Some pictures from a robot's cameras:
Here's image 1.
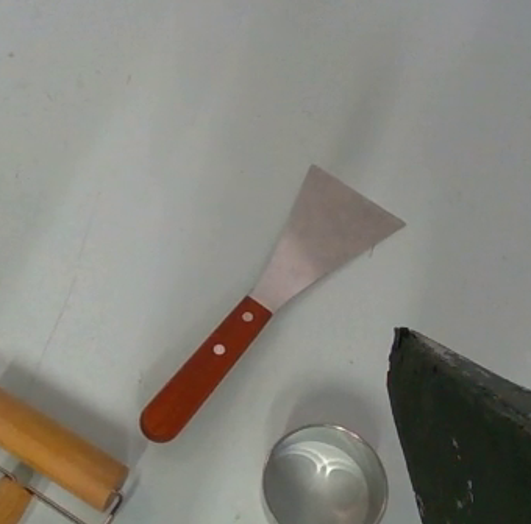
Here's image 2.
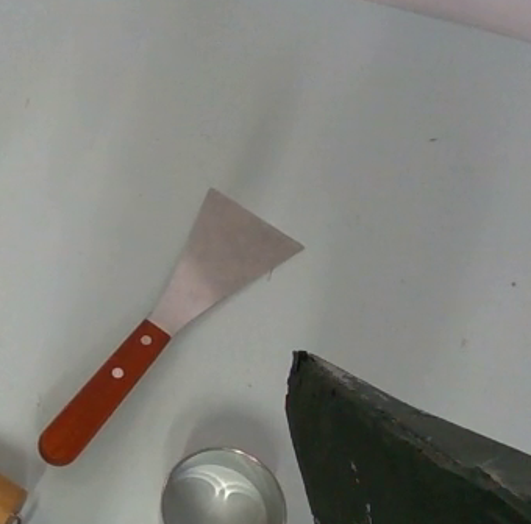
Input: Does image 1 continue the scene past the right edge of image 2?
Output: no
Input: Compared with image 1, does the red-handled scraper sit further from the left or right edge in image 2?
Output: right
